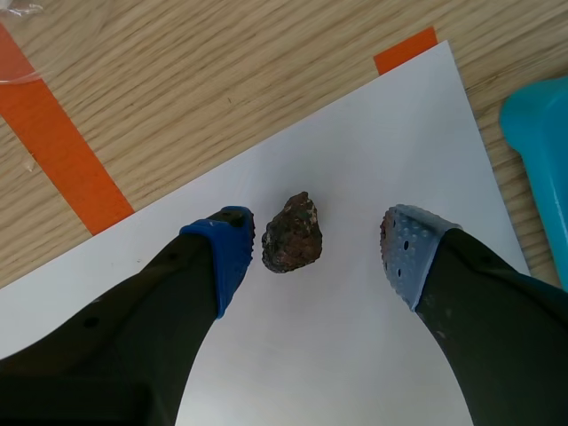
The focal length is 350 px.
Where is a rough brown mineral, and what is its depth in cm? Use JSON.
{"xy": [293, 235], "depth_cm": 10.8}
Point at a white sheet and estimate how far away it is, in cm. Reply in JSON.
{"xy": [314, 345], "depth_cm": 14.4}
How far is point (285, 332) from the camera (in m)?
0.142
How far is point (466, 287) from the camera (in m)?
0.091
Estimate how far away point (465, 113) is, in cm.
11.3
